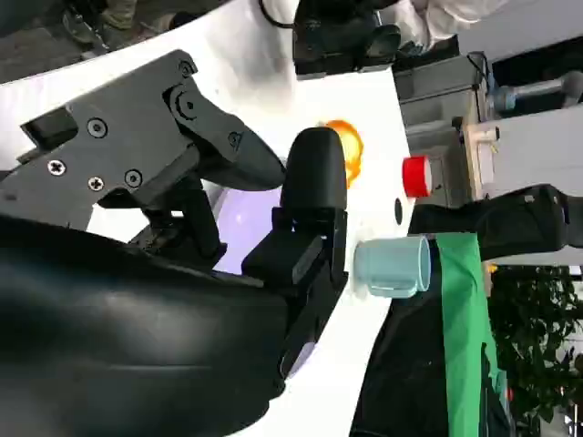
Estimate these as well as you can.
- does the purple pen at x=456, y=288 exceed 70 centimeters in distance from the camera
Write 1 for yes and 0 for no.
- not in view
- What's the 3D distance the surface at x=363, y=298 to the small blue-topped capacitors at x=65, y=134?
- small blue-topped capacitors not found
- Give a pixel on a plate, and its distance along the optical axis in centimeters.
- x=239, y=224, 28.9 centimeters
